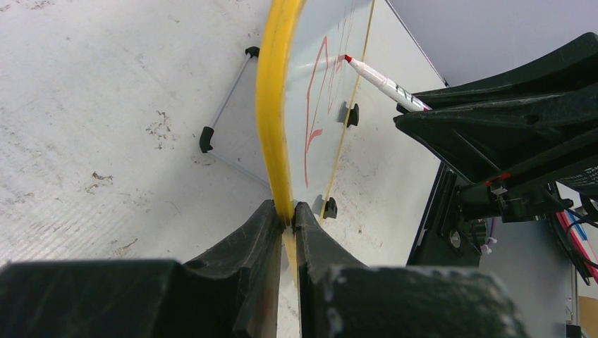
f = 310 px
Question: Is the white whiteboard marker at (376, 79) positioned to the left or right of the gripper in this frame?
[A] right [B] left
Answer: [A] right

Question: what's the forward distance to the white whiteboard marker at (376, 79) from the fingertips along the gripper's pointing direction
[A] 45.1cm [B] 10.1cm [C] 95.4cm [D] 21.3cm
Answer: [B] 10.1cm

